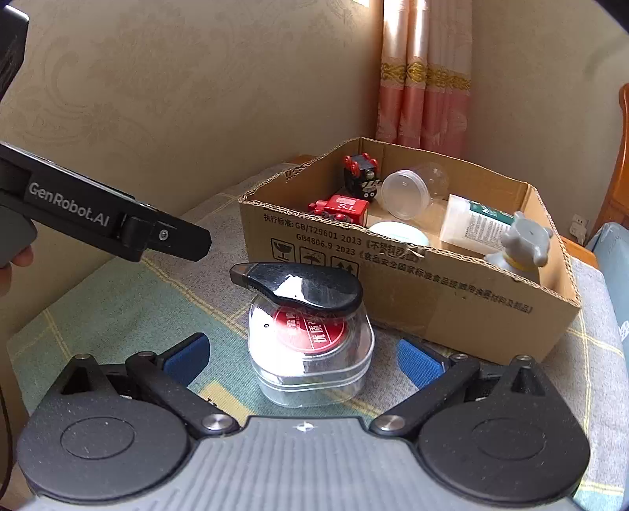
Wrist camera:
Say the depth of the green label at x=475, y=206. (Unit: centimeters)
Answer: 23.1cm.
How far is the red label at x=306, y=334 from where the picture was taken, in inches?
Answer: 6.5in.
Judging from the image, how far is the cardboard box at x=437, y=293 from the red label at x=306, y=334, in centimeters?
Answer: 8.5cm.
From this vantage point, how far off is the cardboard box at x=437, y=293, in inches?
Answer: 6.7in.
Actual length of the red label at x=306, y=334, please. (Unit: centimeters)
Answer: 3.9cm.
